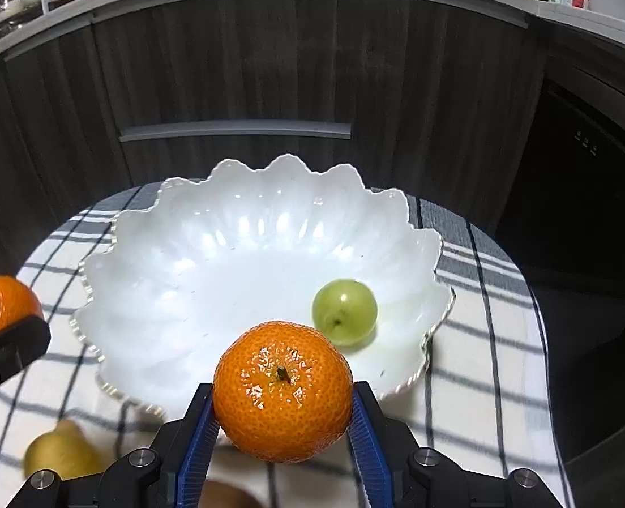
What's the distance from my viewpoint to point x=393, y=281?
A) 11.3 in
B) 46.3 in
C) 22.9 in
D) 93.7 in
A
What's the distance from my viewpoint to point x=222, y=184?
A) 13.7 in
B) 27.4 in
A
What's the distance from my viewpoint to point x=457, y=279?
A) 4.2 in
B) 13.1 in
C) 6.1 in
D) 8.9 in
B
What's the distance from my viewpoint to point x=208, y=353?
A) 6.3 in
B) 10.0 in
B
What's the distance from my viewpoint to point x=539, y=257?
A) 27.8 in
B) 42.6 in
A
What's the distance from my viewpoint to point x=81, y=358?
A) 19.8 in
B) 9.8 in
B
